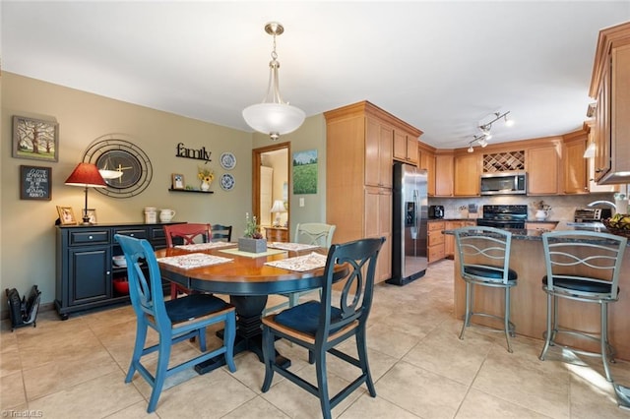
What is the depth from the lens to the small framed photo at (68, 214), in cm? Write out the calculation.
Opposite edges: (56, 206), (76, 224)
Actual size parallel to the image plane: about 27.8 cm
Size in pixels = sqrt((76 - 56)^2 + (224 - 206)^2) = 27 px
Focal length: about 290 px
Depth = focal length * actual size / size in pixels = 290 * 27.8 / 27 = 298.6 cm
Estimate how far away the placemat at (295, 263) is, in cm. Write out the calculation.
Opposite edges: (271, 266), (324, 254)
Actual size parallel to the image plane: about 33.5 cm
Size in pixels = sqrt((324 - 271)^2 + (266 - 254)^2) = 54 px
Depth = focal length * actual size / size in pixels = 290 * 33.5 / 54 = 179.9 cm
